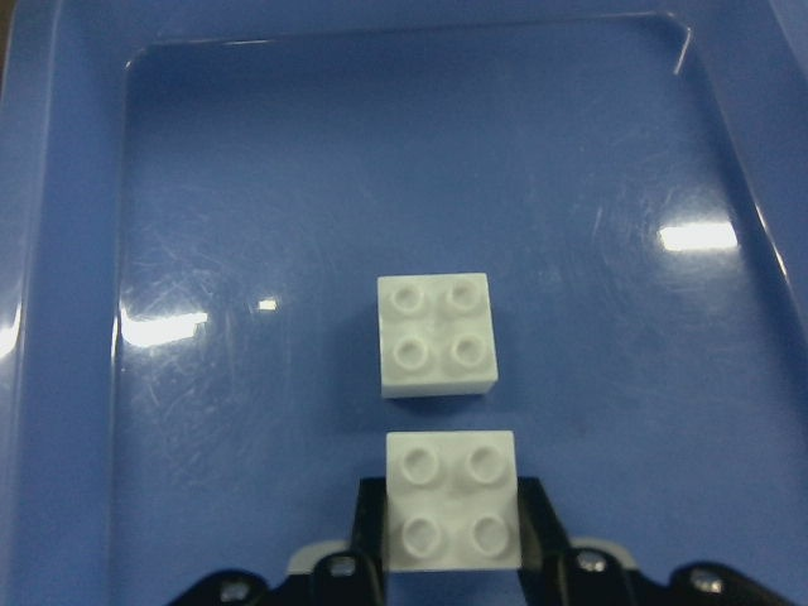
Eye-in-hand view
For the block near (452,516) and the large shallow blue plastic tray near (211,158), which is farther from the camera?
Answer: the large shallow blue plastic tray
